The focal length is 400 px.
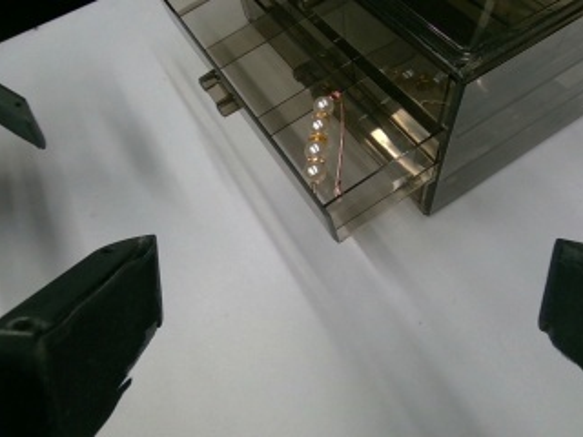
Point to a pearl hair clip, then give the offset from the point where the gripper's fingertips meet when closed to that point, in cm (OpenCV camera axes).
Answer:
(317, 144), offset (0.0, -4.6, 10.1)

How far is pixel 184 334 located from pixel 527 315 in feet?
0.597

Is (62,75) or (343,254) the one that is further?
(62,75)

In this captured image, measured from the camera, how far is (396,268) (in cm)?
21.8

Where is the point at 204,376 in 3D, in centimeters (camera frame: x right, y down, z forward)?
(-4.6, 8.4, 21.2)

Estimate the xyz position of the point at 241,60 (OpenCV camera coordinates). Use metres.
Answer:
(-0.040, -0.128, 0.323)

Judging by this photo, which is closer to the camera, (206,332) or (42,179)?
(206,332)

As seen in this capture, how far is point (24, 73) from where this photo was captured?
0.366m

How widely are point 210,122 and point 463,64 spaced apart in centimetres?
19.8

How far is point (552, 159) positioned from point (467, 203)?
61 millimetres

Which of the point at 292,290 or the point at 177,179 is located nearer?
the point at 292,290

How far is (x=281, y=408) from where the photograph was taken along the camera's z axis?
0.197 m

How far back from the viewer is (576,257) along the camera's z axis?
7.6 centimetres

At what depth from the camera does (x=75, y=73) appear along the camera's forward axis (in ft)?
1.162

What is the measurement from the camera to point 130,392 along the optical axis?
21.5cm

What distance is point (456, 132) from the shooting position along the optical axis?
0.546 ft

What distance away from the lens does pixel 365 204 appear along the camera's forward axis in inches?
7.24

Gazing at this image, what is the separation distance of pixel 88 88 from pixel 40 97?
43 millimetres
